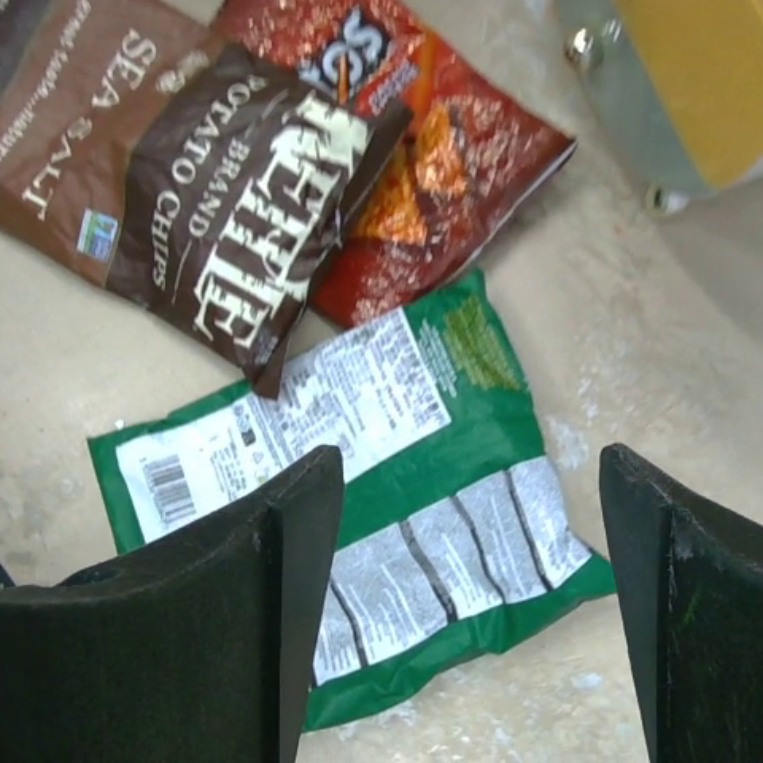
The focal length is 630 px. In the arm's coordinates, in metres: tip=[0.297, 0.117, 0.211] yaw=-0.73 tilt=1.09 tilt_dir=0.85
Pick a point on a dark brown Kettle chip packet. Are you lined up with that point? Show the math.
Dark brown Kettle chip packet: pixel (172, 166)
Where the gripper would land, going straight down: (481, 485)
Error right in the picture ≈ -0.163 m
Error up in the picture ≈ 0.168 m
Picture right, in the arm's axes = (cos(yaw), sin(yaw)) = (cos(-0.73), sin(-0.73)) = (0.745, -0.667)
Picture up, in the arm's axes = (-sin(yaw), cos(yaw)) = (0.667, 0.745)
Move = error right · picture right + error up · picture up = -0.163 · (0.745, -0.667) + 0.168 · (0.667, 0.745) = (-0.009, 0.234) m
New position = tip + move = (0.297, 0.117) + (-0.009, 0.234) = (0.288, 0.351) m
Length of the move = √((-0.009)² + 0.234²) = 0.234 m
Lined up (within 0.02 m)? 0.234 ≥ 0.02, so no
